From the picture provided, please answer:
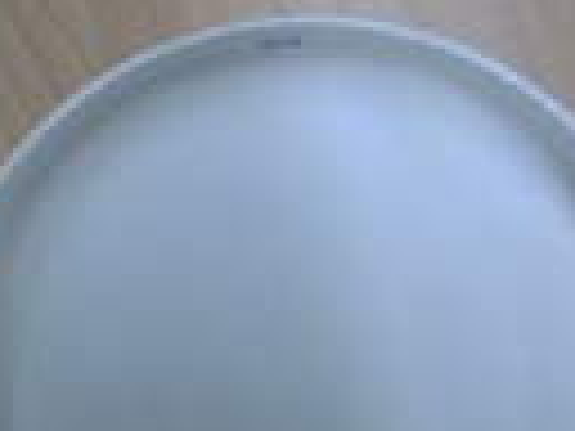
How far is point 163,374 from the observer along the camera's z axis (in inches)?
3.00

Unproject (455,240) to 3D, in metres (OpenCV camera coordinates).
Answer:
(0.013, 0.002, 0.078)

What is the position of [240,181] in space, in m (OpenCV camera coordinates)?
(-0.004, -0.003, 0.078)

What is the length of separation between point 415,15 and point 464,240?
198 millimetres

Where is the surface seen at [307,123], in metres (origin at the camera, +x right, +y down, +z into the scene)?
(0.002, -0.007, 0.078)

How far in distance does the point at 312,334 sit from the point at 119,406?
1.6 cm

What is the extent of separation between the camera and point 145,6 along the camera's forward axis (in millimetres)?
267

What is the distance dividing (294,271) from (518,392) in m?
0.02

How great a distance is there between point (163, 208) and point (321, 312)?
1.5cm

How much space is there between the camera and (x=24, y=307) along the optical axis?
76 mm

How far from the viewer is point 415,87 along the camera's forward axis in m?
0.08

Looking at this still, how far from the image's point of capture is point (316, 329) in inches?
3.02

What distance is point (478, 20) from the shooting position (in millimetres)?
268

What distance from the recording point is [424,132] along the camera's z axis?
0.259 ft

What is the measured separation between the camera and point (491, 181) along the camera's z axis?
0.260ft

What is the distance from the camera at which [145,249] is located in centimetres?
7.7
